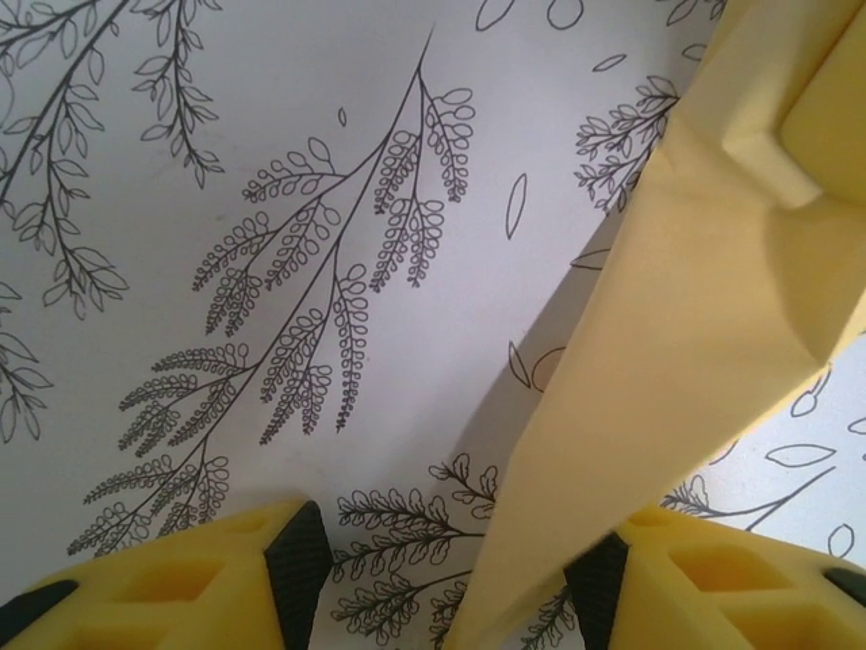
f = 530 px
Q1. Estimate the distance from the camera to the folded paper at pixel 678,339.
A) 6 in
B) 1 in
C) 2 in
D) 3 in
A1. D

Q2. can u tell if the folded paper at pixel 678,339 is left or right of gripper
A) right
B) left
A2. A

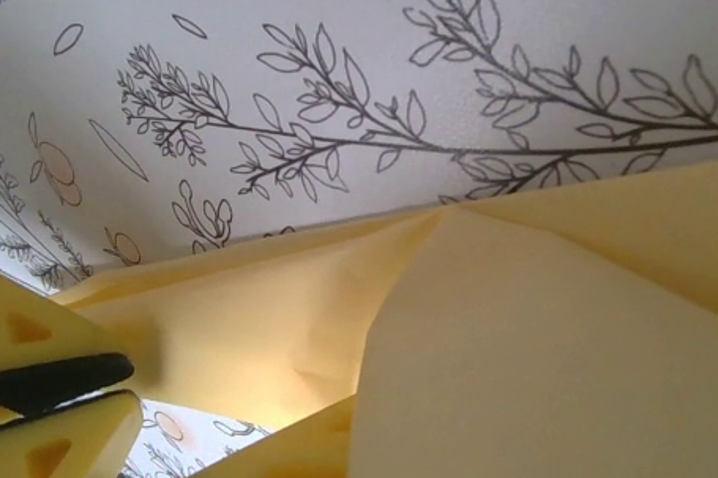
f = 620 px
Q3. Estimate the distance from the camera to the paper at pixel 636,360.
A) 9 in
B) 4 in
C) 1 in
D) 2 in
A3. D

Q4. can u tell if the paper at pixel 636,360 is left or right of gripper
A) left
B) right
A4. B

